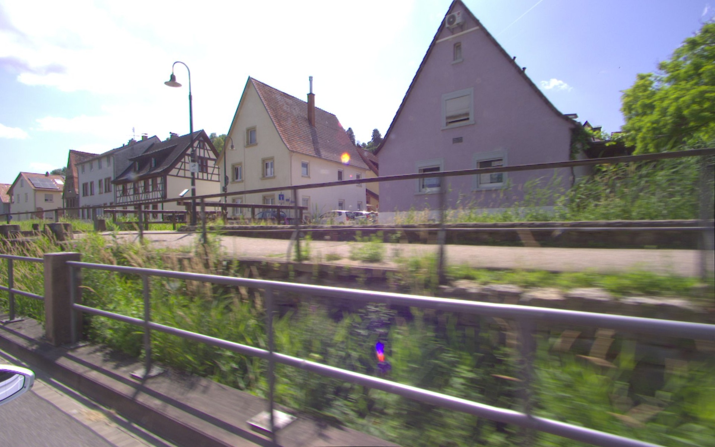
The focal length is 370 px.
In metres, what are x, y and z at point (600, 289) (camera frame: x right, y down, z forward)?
(2.05, 0.49, 3.10)

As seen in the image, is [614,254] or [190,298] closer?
[614,254]

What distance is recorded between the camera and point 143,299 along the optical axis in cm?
520

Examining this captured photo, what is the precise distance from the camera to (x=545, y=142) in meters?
14.5

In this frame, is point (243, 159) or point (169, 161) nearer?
point (243, 159)

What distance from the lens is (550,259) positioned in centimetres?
425

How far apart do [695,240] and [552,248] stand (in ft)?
5.47

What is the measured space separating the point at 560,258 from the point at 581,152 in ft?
49.2

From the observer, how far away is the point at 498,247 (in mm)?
6003

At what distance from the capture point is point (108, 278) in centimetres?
529

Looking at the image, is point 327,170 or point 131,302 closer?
point 131,302

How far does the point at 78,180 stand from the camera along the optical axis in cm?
5315

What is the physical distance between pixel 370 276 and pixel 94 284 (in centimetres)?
397

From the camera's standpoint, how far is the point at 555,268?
359 centimetres

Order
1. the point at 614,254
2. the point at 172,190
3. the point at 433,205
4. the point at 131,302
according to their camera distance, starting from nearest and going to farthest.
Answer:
the point at 614,254, the point at 131,302, the point at 433,205, the point at 172,190

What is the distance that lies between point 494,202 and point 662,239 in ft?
36.0

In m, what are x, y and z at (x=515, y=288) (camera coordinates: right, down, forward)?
(1.45, 0.51, 3.38)

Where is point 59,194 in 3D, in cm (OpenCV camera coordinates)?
(-5302, -614, 6489)

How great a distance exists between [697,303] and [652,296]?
0.90ft

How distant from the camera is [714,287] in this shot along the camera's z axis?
2706 mm

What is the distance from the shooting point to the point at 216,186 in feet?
142

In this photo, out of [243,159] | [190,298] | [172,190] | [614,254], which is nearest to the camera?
[614,254]

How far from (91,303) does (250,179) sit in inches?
1022
